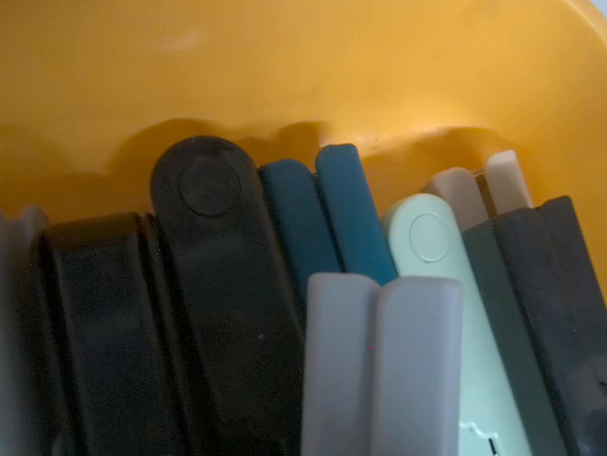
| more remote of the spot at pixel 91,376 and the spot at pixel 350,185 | the spot at pixel 350,185 |
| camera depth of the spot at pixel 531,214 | 11.4 cm |
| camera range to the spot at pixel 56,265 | 10.4 cm |
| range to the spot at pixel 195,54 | 11.0 cm |
